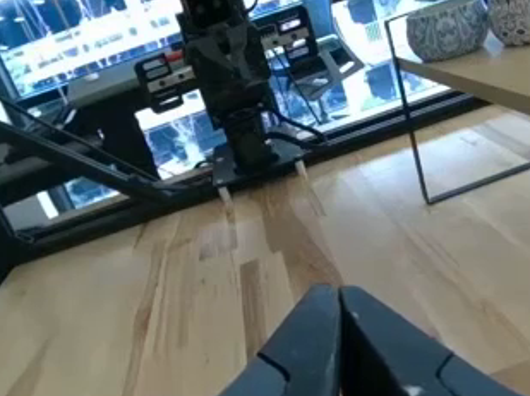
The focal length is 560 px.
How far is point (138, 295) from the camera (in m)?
0.57
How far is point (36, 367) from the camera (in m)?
0.50
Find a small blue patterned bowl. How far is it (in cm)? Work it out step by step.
Position in the image: (446, 26)
Edge pixels: (408, 42), (486, 16)
Size in the image = √((486 − 408)² + (42 − 16)²) = 82 px
Real size ≈ 6.2 cm
Distance from the camera = focal length × real size / size in the image = 560 × 6.2 / 82 = 42.3 cm
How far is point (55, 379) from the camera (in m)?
0.47
